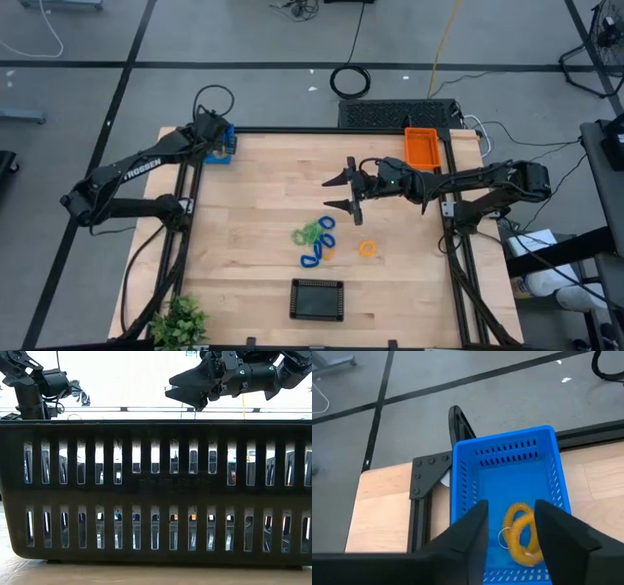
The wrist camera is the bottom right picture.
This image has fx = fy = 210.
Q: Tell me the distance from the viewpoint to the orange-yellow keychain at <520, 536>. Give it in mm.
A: 228
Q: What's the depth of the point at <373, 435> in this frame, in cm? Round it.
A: 167
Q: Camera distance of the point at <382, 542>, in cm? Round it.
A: 29
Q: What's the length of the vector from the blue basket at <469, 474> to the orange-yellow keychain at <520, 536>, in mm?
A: 92
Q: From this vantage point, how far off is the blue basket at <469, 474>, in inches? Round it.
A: 10
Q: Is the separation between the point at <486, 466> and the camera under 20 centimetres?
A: no
